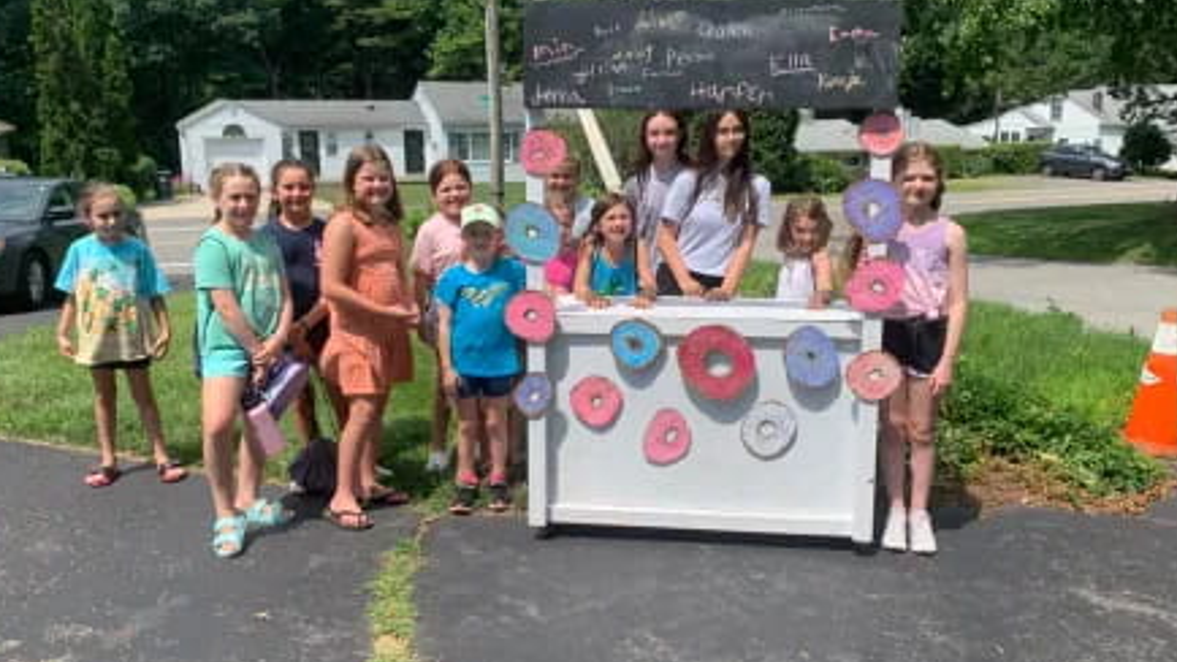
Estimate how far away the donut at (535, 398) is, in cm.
458.2
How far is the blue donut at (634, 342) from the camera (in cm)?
449.2
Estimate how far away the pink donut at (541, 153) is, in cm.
483.2
